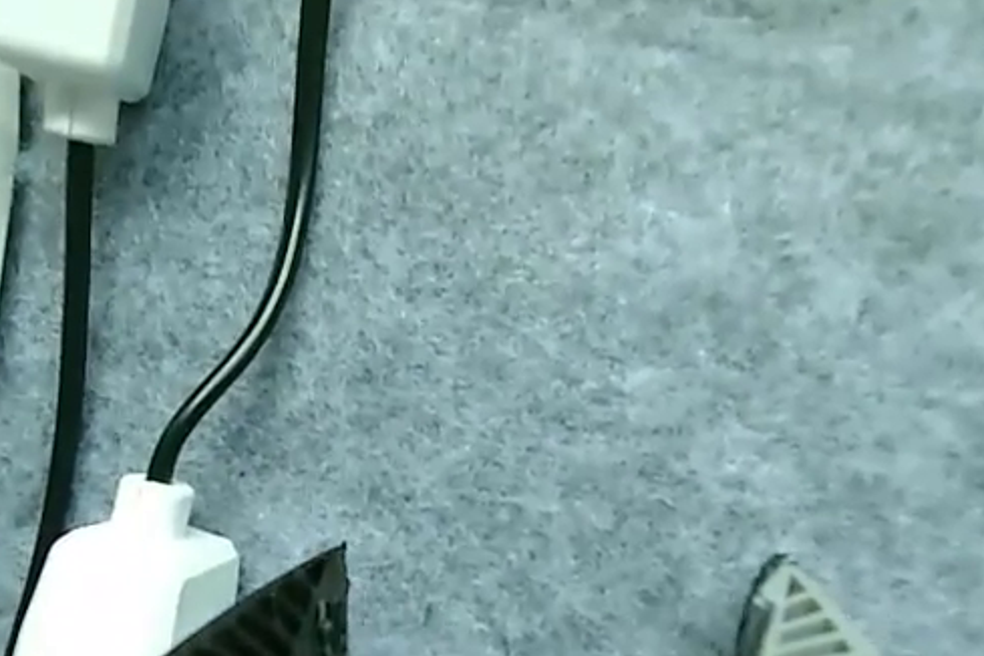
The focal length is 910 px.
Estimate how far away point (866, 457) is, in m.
0.12
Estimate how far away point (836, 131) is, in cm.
11.9
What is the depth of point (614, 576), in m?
0.13
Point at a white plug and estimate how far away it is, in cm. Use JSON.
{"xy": [81, 27], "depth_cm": 11.7}
